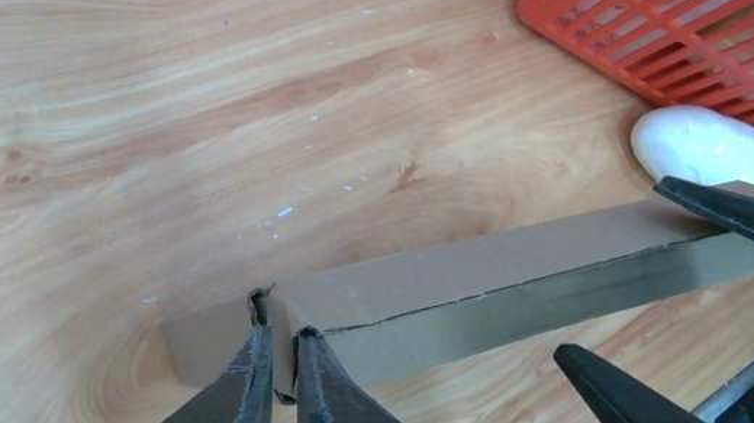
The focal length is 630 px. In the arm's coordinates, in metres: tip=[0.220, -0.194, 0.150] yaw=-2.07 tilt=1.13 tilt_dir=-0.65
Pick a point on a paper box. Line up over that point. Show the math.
Paper box: at (519, 271)
Going straight down, the gripper lands at: (186, 368)
Gap right in the image ≈ 0.077 m
Gap up in the image ≈ 0.025 m
Image right, in the arm's axes = (cos(yaw), sin(yaw)) = (cos(-2.07), sin(-2.07)) = (-0.479, -0.878)
Image up, in the arm's axes = (-sin(yaw), cos(yaw)) = (0.878, -0.479)
Move = gap right × image right + gap up × image up = 0.077 × (-0.479, -0.878) + 0.025 × (0.878, -0.479) = (-0.015, -0.080) m
Target = tip + move = (0.220, -0.194) + (-0.015, -0.080) = (0.205, -0.274) m
Length of the move = √((-0.015)² + (-0.080)²) = 0.081 m
Lined up already (within 0.02 m)? 0.081 ≥ 0.02, so no
